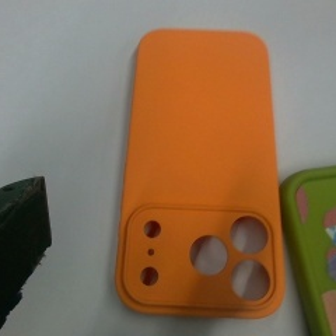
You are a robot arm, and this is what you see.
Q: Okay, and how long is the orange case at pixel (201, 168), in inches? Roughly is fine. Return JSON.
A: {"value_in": 6}
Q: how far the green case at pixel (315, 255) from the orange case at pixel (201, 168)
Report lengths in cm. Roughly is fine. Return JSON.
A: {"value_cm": 6}
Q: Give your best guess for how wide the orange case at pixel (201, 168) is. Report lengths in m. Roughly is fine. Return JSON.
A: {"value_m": 0.07}
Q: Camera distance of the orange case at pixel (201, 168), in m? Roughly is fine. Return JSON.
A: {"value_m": 0.15}
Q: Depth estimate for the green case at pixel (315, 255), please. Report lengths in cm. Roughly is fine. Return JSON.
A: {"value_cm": 14}
